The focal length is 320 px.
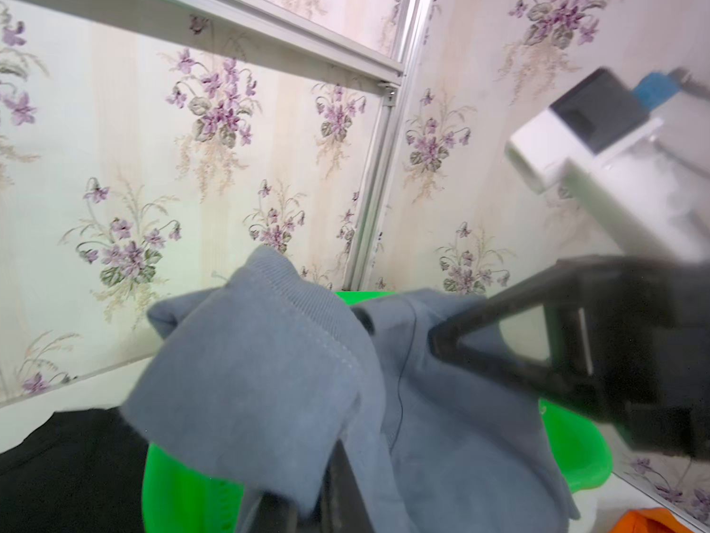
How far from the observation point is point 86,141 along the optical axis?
282mm

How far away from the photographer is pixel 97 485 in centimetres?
22.8

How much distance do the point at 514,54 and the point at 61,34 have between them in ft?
1.829

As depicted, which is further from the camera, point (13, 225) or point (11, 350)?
point (11, 350)

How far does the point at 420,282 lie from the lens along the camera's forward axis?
639 mm

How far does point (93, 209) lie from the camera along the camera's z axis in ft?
1.002

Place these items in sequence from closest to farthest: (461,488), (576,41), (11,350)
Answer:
(461,488), (11,350), (576,41)

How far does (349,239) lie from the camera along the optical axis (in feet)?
2.209

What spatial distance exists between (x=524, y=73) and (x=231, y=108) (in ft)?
1.381

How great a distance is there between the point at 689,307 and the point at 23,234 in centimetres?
45.8

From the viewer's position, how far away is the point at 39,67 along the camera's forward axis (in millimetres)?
240

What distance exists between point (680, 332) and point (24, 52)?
0.449 m

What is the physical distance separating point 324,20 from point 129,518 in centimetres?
56.1

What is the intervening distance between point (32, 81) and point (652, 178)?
431 millimetres

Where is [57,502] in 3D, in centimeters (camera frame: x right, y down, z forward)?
(-22.1, 16.5, 21.1)

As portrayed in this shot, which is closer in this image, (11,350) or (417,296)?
(417,296)

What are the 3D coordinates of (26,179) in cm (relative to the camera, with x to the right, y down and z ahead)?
(-30.6, -7.6, 25.6)

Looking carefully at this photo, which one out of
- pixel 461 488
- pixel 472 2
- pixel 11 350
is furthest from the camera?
pixel 472 2

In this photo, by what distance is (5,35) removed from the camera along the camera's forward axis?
21.9 centimetres

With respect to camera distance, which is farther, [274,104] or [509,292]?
[274,104]

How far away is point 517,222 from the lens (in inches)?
20.89

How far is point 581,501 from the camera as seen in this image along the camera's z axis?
0.369 meters

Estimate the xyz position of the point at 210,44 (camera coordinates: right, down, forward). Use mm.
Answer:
(-165, -238, 341)
